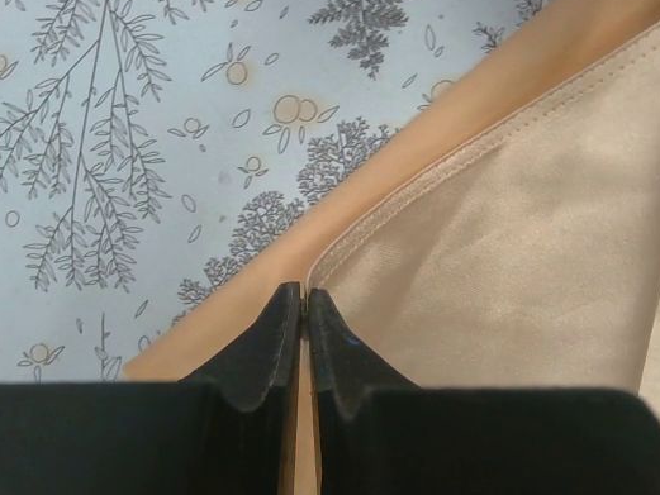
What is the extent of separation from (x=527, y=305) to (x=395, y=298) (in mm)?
46

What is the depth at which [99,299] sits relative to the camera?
0.194m

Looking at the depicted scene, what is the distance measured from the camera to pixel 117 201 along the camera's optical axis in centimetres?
19.2

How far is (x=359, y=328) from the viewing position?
7.10 inches

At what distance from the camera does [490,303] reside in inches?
6.98

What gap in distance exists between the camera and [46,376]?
19.6cm

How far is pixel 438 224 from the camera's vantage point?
176mm

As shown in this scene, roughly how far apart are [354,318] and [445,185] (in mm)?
57

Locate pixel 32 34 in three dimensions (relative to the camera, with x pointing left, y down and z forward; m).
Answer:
(0.118, -0.085, 0.189)

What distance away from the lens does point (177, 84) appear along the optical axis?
0.622ft

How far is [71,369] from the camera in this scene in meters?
0.195

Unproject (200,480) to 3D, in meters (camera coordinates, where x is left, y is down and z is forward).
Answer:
(0.008, 0.015, 0.031)

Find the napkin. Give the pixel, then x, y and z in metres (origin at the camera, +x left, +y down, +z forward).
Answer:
(522, 220), at (-0.066, -0.009, 0.174)

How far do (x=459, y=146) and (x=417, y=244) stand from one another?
0.038m

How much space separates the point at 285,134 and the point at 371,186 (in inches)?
1.55

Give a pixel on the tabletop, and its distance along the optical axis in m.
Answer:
[79,120], 0.191 m
